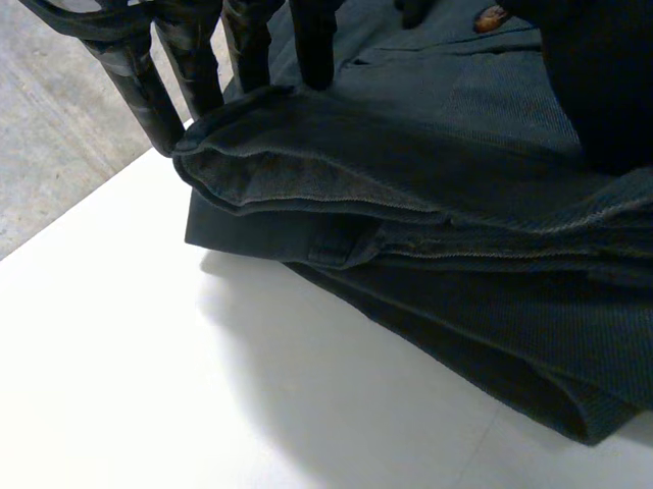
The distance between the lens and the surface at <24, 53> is forty-four centimetres.
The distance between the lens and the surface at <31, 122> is forty-five centimetres.
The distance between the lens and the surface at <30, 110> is forty-five centimetres.
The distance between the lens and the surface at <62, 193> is forty-eight centimetres.
